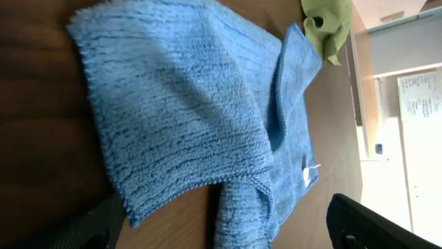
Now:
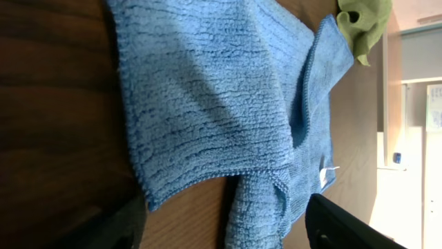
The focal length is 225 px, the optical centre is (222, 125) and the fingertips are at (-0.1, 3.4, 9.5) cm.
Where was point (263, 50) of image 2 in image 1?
[231, 62]
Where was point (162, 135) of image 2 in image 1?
[140, 153]
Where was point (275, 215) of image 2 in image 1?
[260, 218]
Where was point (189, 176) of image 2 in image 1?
[172, 189]
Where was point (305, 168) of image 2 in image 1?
[287, 169]
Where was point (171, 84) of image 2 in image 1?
[144, 103]
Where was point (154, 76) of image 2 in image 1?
[126, 98]
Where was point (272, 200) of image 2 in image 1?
[256, 205]
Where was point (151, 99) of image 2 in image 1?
[124, 121]
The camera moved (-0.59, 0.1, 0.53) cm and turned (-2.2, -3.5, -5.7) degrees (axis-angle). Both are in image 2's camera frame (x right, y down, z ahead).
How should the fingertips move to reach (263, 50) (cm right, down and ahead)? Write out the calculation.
Same point in image 1: (231, 62)
Lens distortion: small
With the camera's turn undone = (231, 62) rotated by (2.2, 3.5, 5.7) degrees = (252, 54)
Parallax in x = 252 - 263 = -11 px
Pixels from centre = 252 - 222 = 30 px
Depth = (focal length * move right - pixels from centre * move ahead) / parallax = (225 * (-0.59) - 30 * 0.53) / (-11) = (-132.75 - 15.9) / (-11) = -148.65 / (-11) = 13.5 cm
Right of the camera = (x - centre x) * depth / focal length = (263 - 222) * 13.5 / 225 = 2.5 cm
Down from the camera = (y - centre y) * depth / focal length = (50 - 125) * 13.5 / 225 = -4.5 cm
From the fingertips = (right, down, depth) - fingertips = (2.5, -4.5, 13.5) - (-0.1, 3.4, 9.5) = (2.6, -7.9, 4.0) cm
Would closing now pinch that exact spot? no
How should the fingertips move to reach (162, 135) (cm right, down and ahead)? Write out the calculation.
Same point in image 1: (140, 153)
Lens distortion: small
With the camera's turn undone = (140, 153) rotated by (2.2, 3.5, 5.7) degrees = (154, 136)
Parallax in x = 154 - 162 = -8 px, too small to triangulate
Depth by eye ≈ 9.7 cm
Right of the camera = (x - centre x) * depth / focal length = (162 - 222) * 9.7 / 225 = -2.6 cm
Down from the camera = (y - centre y) * depth / focal length = (135 - 125) * 9.7 / 225 = 0.4 cm
From the fingertips = (right, down, depth) - fingertips = (-2.6, 0.4, 9.7) - (-0.1, 3.4, 9.5) = (-2.5, -3.0, 0.2) cm
Would closing now pinch that exact spot? no
